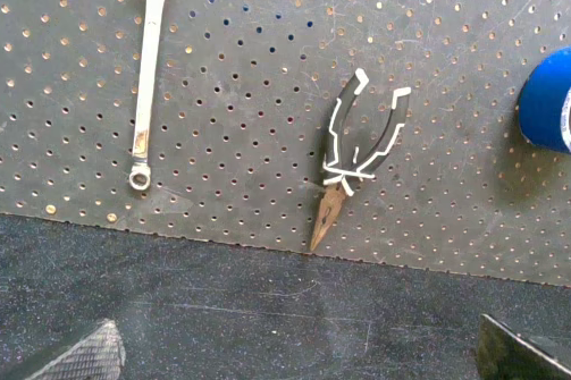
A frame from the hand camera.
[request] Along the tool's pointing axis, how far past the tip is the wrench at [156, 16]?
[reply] 237 millimetres
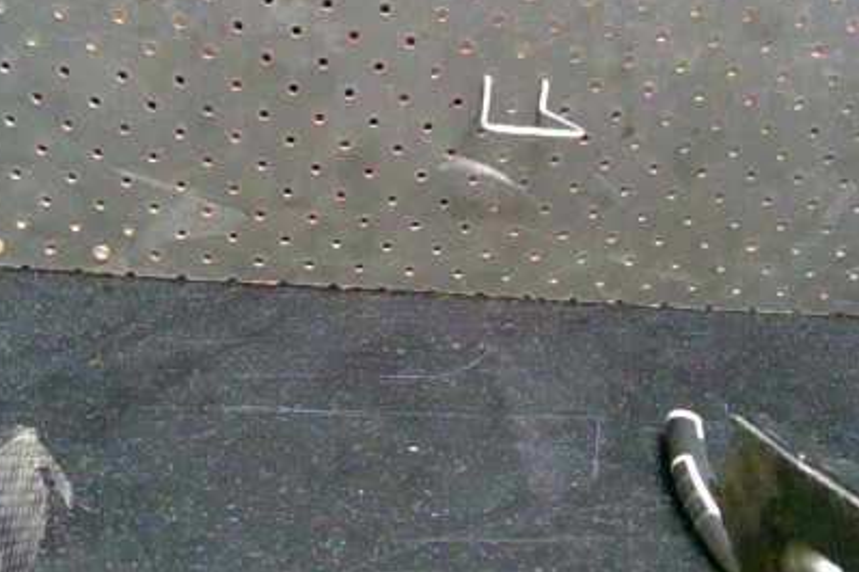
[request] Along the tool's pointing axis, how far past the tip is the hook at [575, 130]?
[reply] 254 millimetres
